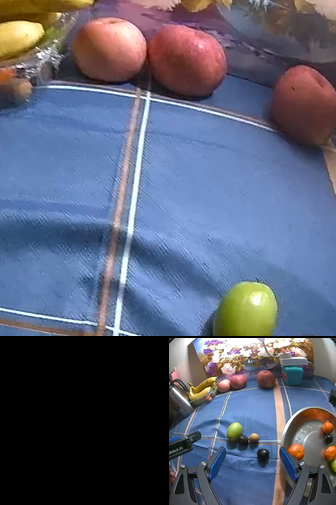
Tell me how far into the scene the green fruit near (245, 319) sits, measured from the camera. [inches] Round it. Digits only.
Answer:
7
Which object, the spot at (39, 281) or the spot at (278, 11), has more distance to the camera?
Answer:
spot at (278, 11)
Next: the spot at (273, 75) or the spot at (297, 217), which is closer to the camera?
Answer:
spot at (297, 217)
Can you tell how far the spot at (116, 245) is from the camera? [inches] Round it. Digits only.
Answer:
9
